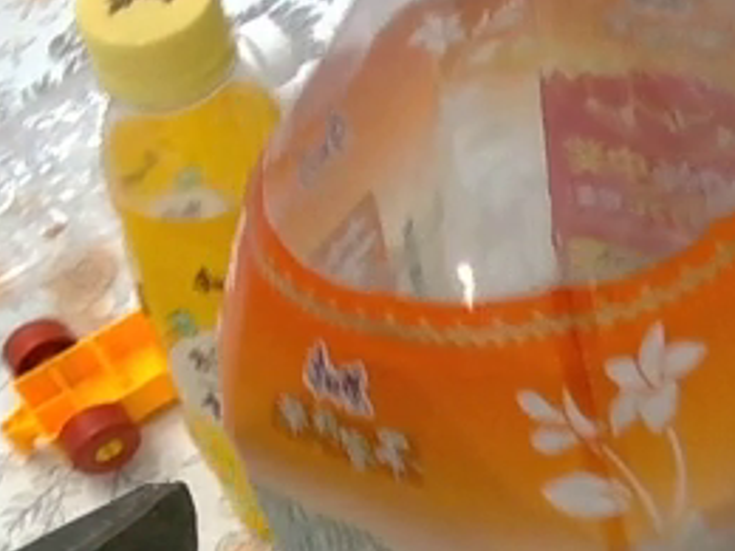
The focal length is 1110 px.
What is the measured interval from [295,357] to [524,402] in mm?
29

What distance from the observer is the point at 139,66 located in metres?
0.240

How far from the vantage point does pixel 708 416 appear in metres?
0.115

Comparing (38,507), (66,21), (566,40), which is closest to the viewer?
(566,40)

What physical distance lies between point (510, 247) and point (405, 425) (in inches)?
0.92

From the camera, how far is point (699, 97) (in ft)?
0.381

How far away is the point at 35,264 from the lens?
47.3 centimetres

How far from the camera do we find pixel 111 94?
0.826 ft

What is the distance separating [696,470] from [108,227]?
40.8 centimetres

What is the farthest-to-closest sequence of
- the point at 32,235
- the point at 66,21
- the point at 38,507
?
1. the point at 66,21
2. the point at 32,235
3. the point at 38,507

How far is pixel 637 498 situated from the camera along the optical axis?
116 millimetres

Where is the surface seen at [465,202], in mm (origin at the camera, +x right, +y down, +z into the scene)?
(10, -8, 118)

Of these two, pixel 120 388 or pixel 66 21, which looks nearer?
pixel 120 388

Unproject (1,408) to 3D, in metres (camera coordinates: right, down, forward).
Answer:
(-0.141, 0.053, 0.453)

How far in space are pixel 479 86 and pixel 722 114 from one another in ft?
0.086

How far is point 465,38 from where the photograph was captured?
0.394 feet

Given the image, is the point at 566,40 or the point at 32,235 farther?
the point at 32,235

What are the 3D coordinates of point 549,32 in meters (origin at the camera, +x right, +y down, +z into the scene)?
(0.019, -0.025, 0.116)

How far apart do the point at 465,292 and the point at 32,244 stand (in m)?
0.380

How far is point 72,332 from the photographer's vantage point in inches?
18.52

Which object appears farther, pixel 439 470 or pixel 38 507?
pixel 38 507

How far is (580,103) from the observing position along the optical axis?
0.115 meters
